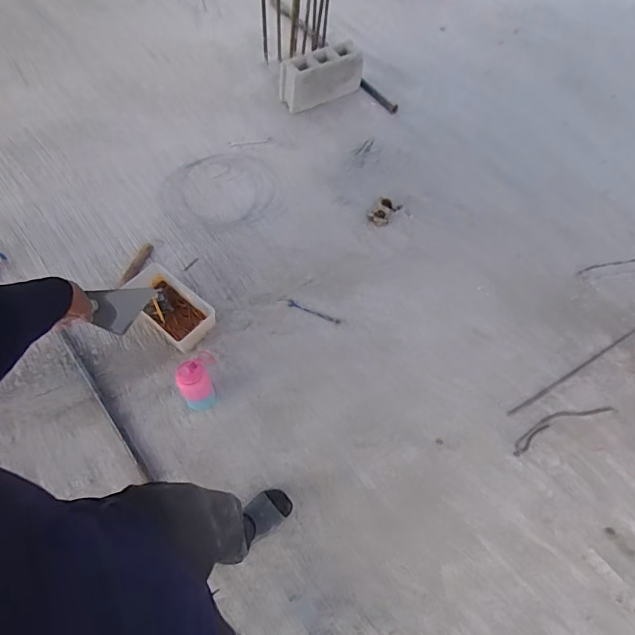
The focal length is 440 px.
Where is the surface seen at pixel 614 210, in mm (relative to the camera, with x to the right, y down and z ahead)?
(1262, -456, 1854)

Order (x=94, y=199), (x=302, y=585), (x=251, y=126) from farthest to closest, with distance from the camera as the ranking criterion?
(x=251, y=126) > (x=94, y=199) > (x=302, y=585)

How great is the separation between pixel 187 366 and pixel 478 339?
970 millimetres

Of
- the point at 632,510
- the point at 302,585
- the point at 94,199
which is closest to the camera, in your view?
the point at 302,585

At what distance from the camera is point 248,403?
1389 mm

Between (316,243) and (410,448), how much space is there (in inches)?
31.86

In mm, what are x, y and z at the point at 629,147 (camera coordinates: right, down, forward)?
(1467, -800, 2051)

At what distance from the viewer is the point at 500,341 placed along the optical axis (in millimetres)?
1521

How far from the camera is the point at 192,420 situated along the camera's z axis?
1.337 metres

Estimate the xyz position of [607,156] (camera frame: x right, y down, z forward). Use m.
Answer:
(1.348, -0.751, 2.029)

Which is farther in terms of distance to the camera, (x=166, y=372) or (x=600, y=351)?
(x=600, y=351)

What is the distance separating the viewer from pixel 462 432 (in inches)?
53.95

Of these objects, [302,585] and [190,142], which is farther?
[190,142]

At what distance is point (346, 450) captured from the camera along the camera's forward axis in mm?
1337

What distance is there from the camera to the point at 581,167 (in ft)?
6.540

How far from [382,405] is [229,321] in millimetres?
583

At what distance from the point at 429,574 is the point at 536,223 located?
139.2 cm

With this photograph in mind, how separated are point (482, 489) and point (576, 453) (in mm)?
326

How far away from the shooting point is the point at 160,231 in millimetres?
1606

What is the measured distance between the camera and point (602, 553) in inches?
47.91

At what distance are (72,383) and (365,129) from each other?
1552 millimetres

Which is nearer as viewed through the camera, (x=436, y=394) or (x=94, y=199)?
(x=436, y=394)

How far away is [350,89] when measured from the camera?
1957 millimetres
